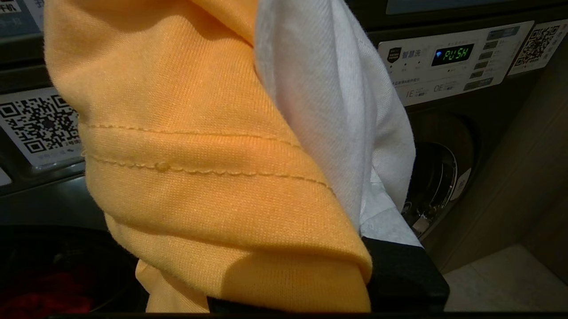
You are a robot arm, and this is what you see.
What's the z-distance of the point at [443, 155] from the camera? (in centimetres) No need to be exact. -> 65 cm
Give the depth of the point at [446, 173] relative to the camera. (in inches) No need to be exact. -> 27 in
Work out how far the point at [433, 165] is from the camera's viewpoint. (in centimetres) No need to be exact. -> 68 cm
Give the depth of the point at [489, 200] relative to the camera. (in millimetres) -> 847 mm
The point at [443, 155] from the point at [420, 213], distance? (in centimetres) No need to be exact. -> 20 cm
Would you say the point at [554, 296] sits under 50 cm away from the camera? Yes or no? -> No
